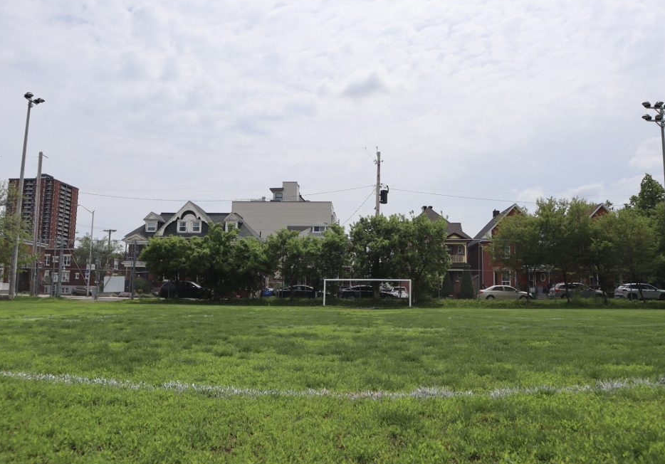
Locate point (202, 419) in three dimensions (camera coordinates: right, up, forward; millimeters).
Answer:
(-1135, -1642, 3944)

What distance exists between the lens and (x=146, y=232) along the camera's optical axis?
56403mm

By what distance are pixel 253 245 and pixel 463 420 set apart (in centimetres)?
3198

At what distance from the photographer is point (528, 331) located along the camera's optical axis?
1072 centimetres

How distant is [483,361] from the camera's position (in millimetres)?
6487

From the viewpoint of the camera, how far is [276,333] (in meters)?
9.79

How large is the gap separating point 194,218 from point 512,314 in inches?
1642

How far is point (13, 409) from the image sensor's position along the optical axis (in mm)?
4171

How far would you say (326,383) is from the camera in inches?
205

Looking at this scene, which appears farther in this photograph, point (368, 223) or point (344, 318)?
point (368, 223)

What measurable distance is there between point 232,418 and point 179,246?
1279 inches

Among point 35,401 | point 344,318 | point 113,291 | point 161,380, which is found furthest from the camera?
point 113,291

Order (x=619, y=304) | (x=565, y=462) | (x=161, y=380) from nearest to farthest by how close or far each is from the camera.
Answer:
(x=565, y=462) → (x=161, y=380) → (x=619, y=304)

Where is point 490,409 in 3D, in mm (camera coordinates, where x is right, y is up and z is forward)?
(1453, -1631, 4100)

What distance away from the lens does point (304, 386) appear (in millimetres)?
5106

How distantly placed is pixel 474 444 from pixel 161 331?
827 cm

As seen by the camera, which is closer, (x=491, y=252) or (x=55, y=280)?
(x=491, y=252)

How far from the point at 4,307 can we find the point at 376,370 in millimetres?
20687

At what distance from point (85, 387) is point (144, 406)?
1.13m

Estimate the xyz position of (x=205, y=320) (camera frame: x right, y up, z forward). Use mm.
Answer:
(-3789, -2651, 13470)

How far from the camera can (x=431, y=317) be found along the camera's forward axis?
1681 cm

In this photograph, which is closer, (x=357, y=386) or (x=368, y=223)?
(x=357, y=386)

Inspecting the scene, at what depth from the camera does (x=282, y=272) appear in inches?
1364
